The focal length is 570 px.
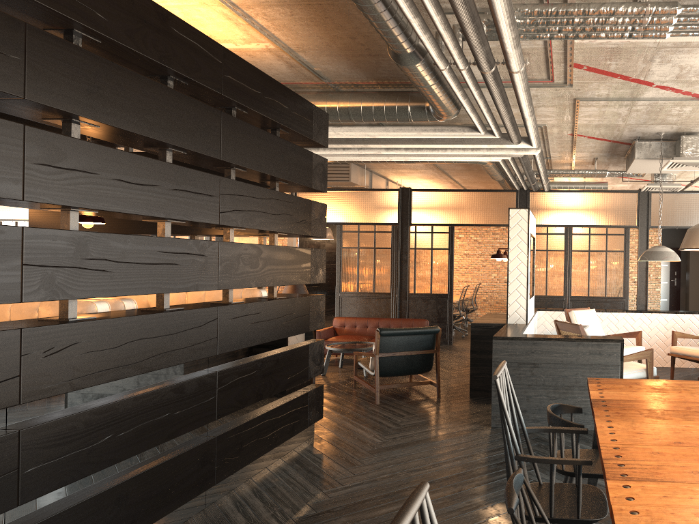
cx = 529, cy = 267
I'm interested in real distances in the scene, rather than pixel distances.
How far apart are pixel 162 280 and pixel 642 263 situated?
24.0 ft

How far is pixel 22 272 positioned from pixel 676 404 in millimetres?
2817

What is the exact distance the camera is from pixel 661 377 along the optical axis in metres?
7.62

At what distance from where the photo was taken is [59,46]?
229cm

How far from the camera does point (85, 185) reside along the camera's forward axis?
242 cm

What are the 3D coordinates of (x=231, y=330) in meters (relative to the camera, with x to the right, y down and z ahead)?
(-1.84, 0.39, 3.50)

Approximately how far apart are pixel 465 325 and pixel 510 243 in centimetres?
772

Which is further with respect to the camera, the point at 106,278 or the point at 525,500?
the point at 106,278

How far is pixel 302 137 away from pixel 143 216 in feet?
6.02

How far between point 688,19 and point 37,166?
10.4ft

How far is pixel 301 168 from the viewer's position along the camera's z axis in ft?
14.4

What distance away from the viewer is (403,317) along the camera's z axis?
946 centimetres

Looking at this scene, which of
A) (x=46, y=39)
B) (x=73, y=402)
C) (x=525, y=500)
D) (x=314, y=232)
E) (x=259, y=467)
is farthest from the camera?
(x=314, y=232)

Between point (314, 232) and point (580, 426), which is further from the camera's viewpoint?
point (314, 232)

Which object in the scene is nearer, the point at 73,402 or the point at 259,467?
the point at 73,402

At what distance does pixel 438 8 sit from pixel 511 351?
10.2 feet

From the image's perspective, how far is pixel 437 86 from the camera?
4.19 m

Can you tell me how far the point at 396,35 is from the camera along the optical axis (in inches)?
130

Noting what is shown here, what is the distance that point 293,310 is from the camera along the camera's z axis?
4.29 metres

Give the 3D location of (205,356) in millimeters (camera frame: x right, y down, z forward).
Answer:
(-1856, 509, 3257)

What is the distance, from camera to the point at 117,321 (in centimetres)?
261

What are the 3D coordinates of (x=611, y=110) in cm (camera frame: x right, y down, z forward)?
(85, -163, 592)

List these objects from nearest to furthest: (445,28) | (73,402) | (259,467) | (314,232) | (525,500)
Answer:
1. (525,500)
2. (73,402)
3. (445,28)
4. (259,467)
5. (314,232)
